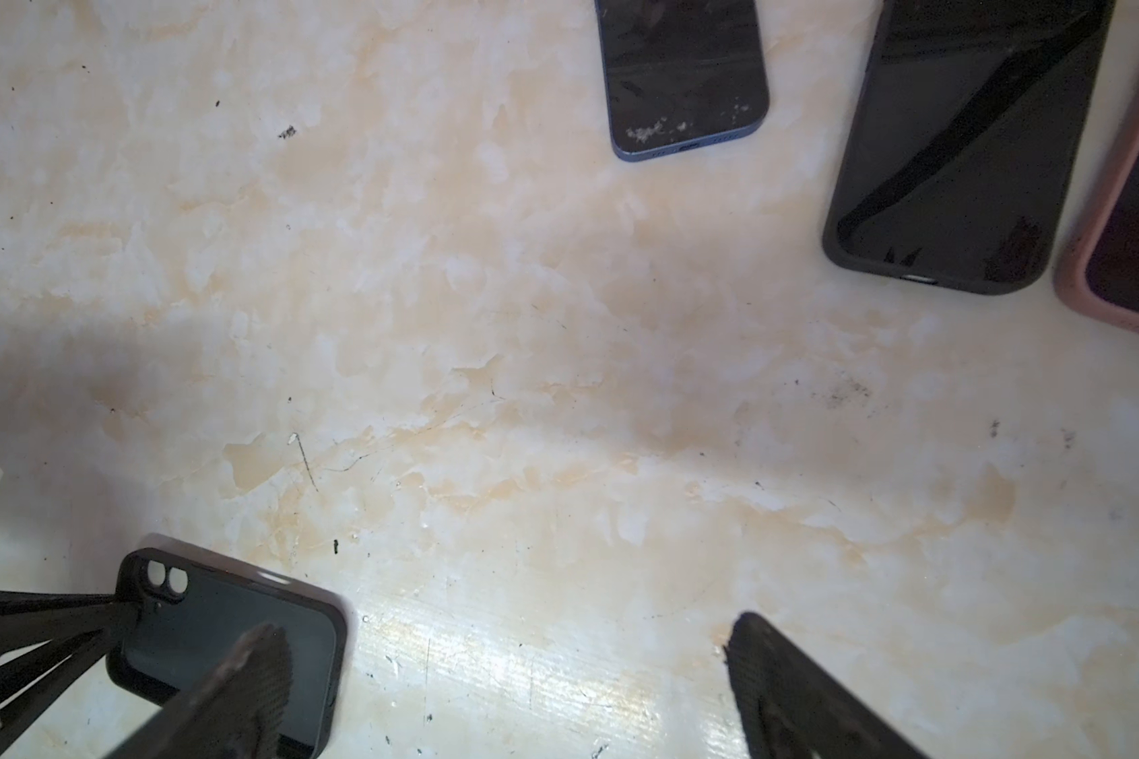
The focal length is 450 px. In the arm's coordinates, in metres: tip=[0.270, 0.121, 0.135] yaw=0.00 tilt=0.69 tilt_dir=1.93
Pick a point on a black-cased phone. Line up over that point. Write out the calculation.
Black-cased phone: at (957, 140)
Where the gripper would land: (574, 545)
Offset right in the picture ~ 0.161 m
Offset up in the picture ~ 0.154 m
Picture right, in the arm's axes = (cos(yaw), sin(yaw)) = (cos(0.00), sin(0.00)) = (1.000, 0.000)
Picture up, in the arm's axes = (-sin(yaw), cos(yaw)) = (0.000, 1.000)
Move = offset right * picture right + offset up * picture up = 0.161 * (1.000, 0.000) + 0.154 * (0.000, 1.000) = (0.161, 0.154) m
Goal = tip + move = (0.270, 0.121) + (0.161, 0.154) = (0.431, 0.275) m
Length of the move = sqrt(0.161**2 + 0.154**2) = 0.223 m
Lined up to begin with (within 0.02 m)? 0.223 >= 0.02, so no
